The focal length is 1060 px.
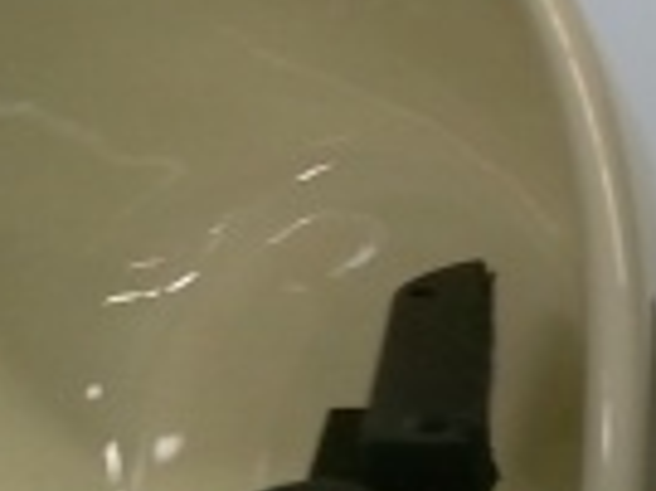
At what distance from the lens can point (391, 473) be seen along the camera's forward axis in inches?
2.93

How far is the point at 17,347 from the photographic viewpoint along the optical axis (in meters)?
0.180

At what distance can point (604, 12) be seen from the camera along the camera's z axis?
31.6 centimetres

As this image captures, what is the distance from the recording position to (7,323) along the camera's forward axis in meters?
0.179
